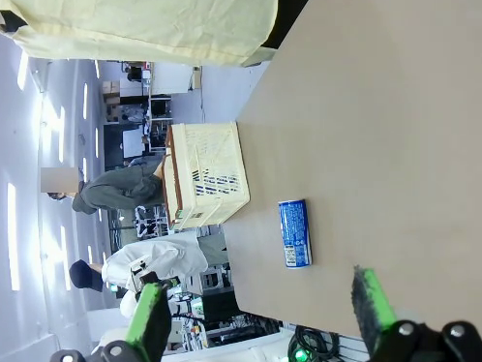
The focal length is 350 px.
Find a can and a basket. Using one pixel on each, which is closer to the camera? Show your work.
Can: at (293, 233), depth ≈ 66.3 cm
Basket: at (207, 175), depth ≈ 96.0 cm
Comparison: 66.3 < 96.0
Closer to the camera: can
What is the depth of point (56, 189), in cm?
221.7
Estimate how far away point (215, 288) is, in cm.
324.1
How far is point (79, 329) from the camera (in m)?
4.235
